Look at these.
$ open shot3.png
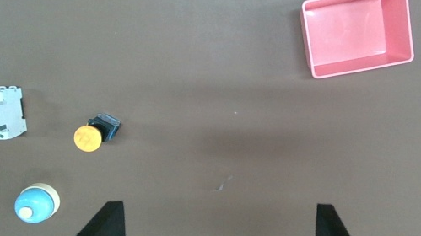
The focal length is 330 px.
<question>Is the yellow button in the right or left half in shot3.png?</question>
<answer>Left</answer>
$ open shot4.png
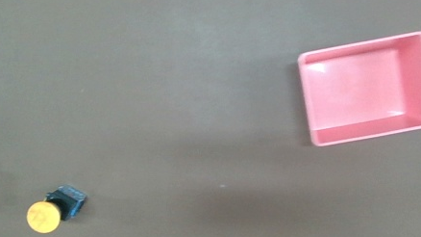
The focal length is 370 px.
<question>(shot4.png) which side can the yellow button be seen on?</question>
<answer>Left</answer>
